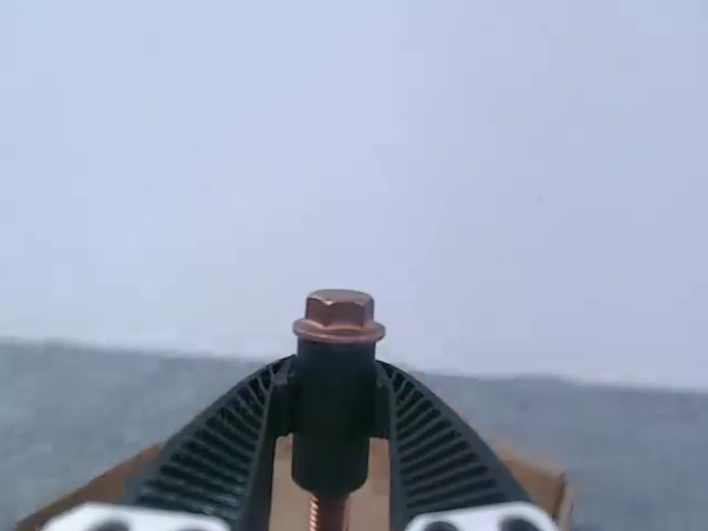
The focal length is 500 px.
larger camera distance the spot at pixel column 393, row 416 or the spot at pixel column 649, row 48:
The spot at pixel column 649, row 48
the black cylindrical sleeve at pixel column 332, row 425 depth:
0.11 m
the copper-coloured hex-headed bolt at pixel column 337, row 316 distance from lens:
0.11 m
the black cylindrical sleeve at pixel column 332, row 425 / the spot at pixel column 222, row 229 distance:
0.32 m
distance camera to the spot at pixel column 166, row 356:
0.43 m
